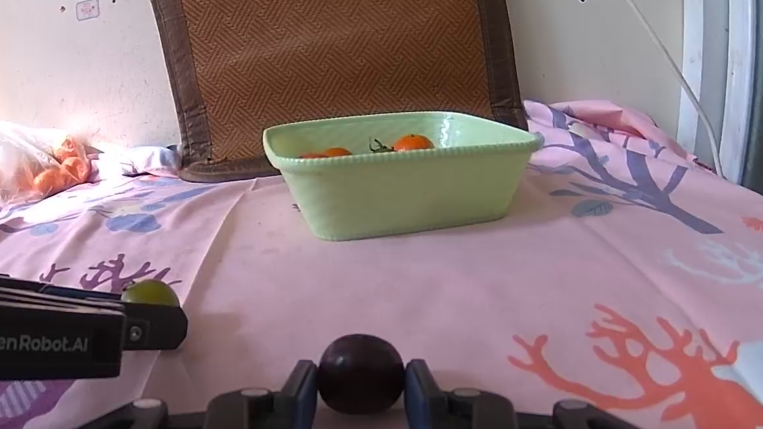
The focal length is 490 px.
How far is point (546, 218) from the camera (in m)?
0.281
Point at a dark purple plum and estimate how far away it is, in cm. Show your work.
Position in the image: (362, 373)
Edge pixels: (361, 334), (361, 415)
Size in the image = 415 - 334 = 81 px
Real size ≈ 2.2 cm
Depth = focal length × real size / size in the image = 490 × 2.2 / 81 = 13.3 cm
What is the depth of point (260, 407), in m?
0.093
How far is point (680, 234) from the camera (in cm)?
25.0
